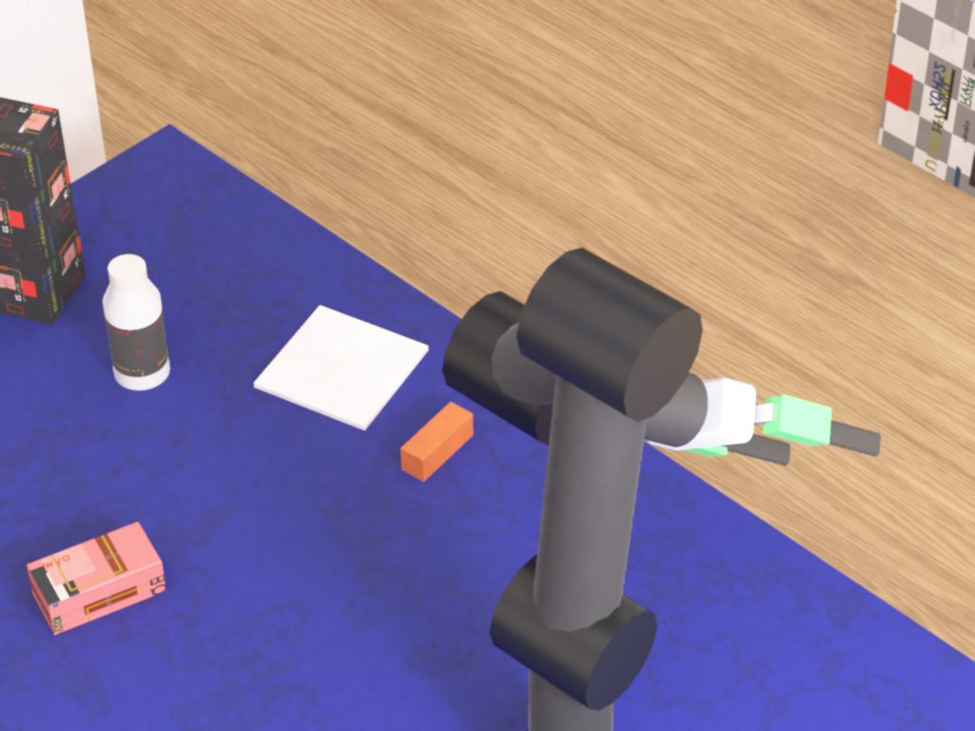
| the bottle camera distance | 2.0 meters |
| approx. length of the box at (96,578) | 0.1 meters |
| depth of the tile at (341,367) | 2.1 meters |
